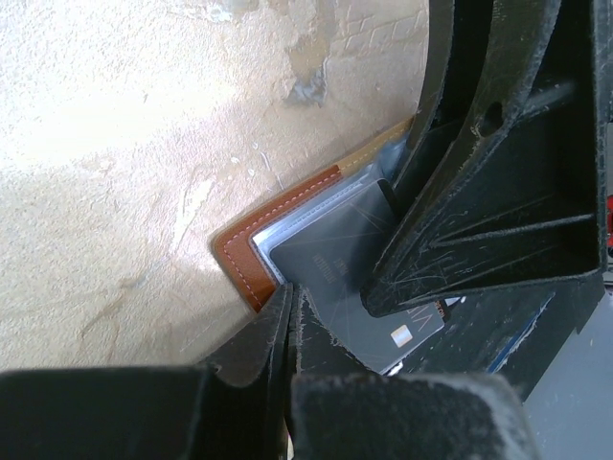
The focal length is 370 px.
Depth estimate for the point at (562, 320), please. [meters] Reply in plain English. It's 0.300 m away.
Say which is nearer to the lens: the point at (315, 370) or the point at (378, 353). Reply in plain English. The point at (315, 370) is in front.
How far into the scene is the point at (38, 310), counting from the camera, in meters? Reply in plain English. Maybe 0.107 m.
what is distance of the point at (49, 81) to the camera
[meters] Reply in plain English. Estimated at 0.104 m.
